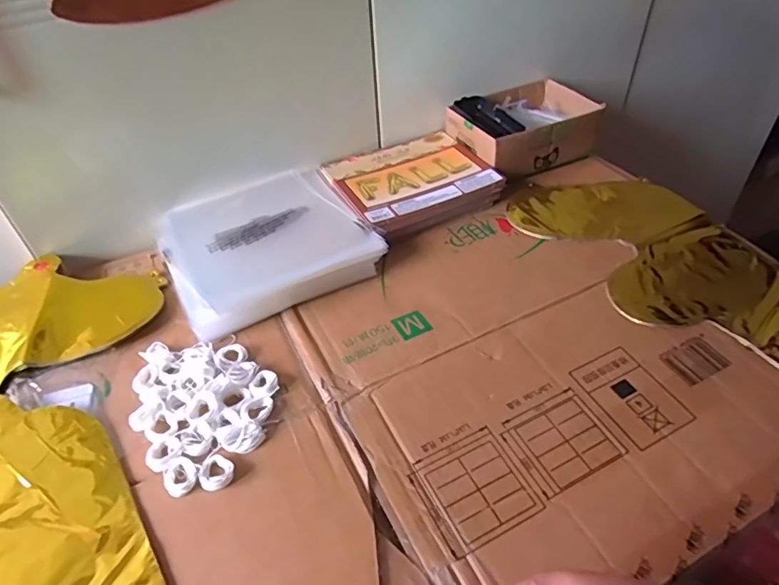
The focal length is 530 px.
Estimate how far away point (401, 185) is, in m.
0.684
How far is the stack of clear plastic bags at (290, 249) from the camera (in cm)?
62.2
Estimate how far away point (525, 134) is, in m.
0.730
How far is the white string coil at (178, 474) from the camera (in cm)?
42.7
